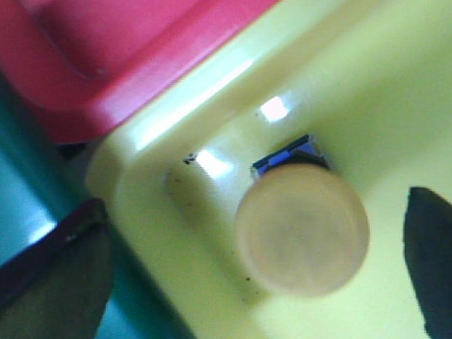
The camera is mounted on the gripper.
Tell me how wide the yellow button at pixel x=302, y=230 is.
Approx. 3.7 cm.
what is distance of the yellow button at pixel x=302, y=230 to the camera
Approx. 13.7 cm.
